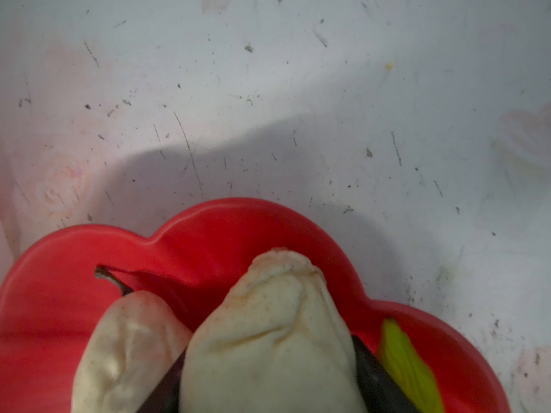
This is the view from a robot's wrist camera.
Operator: Guess how far the beige pointed fruit near (x=274, y=315) is from the lens.
A) 68 millimetres
B) 99 millimetres
Robot: A
Operator: The point at (x=89, y=364) vs the red plate near (x=60, y=304), which is nearer the lens?
A) the point at (x=89, y=364)
B) the red plate near (x=60, y=304)
Robot: A
Operator: Which of these two is further from the camera: the point at (x=75, y=232), the point at (x=455, y=317)?
A) the point at (x=455, y=317)
B) the point at (x=75, y=232)
Robot: A
